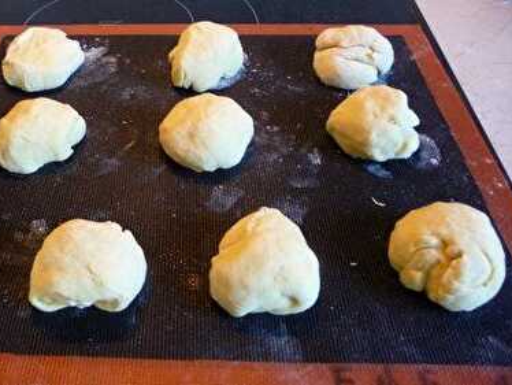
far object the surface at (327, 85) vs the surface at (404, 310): surface at (327, 85)
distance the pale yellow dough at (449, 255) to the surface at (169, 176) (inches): 6.9
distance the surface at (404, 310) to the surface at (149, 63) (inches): 10.3
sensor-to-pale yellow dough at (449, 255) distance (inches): 13.4
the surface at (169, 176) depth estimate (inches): 16.3
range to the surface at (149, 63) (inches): 19.2
